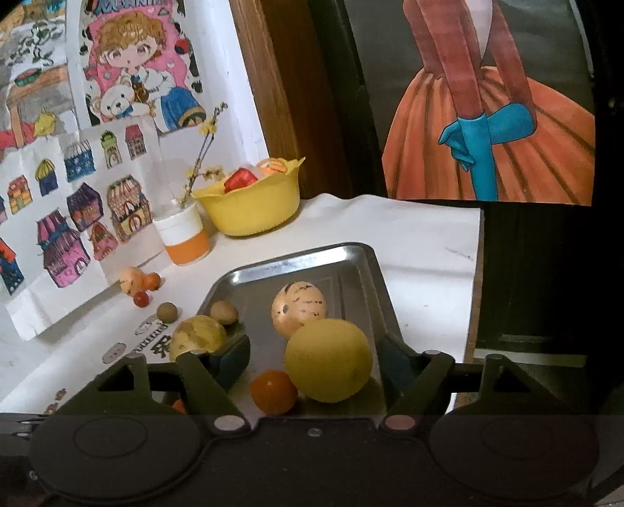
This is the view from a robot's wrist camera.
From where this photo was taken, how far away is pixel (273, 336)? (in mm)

271 millimeters

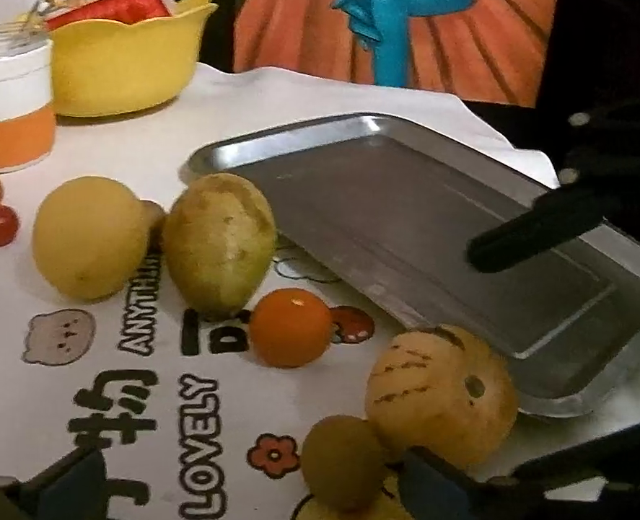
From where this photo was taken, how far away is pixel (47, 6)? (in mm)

343 millimeters

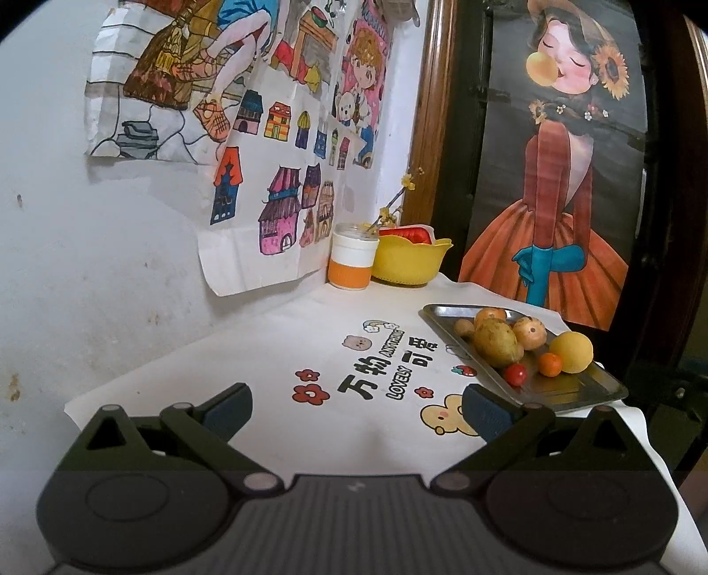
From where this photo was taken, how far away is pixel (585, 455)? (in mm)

58 millimeters

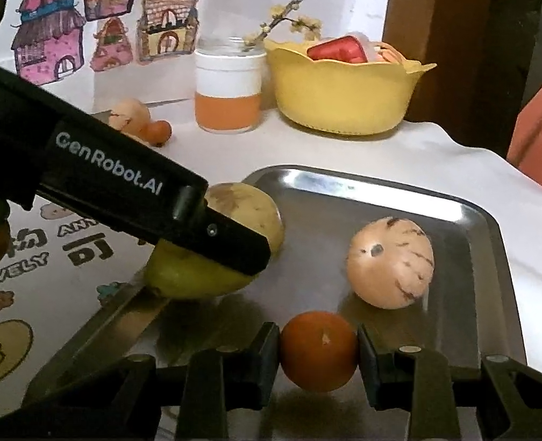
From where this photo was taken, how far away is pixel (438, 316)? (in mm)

212 millimeters

